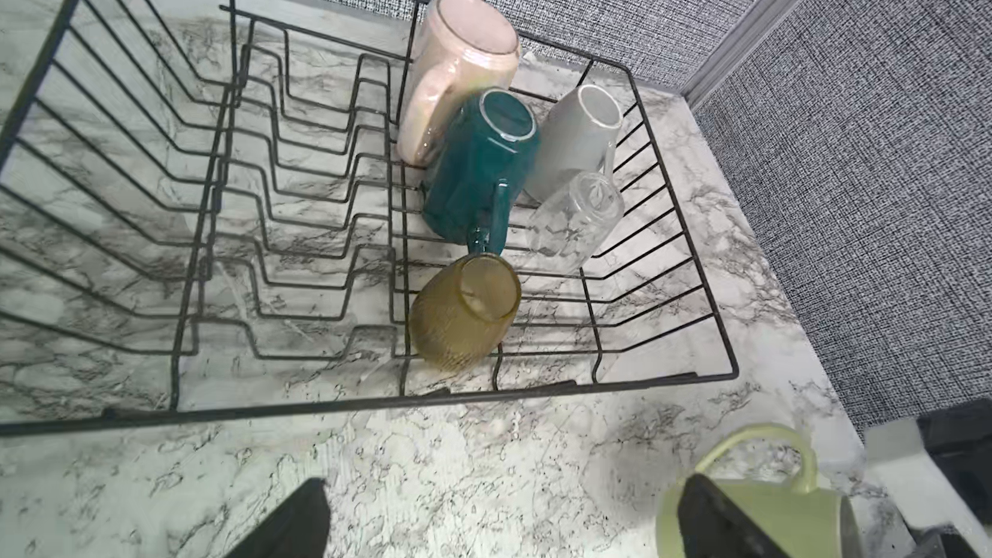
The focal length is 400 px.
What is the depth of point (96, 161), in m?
0.300
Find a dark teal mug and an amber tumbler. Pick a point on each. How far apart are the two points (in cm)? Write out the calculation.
Dark teal mug: pixel (474, 180), depth ≈ 30.7 cm
Amber tumbler: pixel (466, 302), depth ≈ 25.8 cm
Difference across the image ≈ 8.4 cm
Depth difference = 30.7 - 25.8 = 4.9 cm
Distance = √(difference across the image² + depth difference²) = √(8.4² + 4.9²) = 9.7 cm
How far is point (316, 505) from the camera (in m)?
0.093
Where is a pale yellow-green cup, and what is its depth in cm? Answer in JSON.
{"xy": [801, 514], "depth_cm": 22.8}
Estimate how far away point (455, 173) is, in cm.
31.4
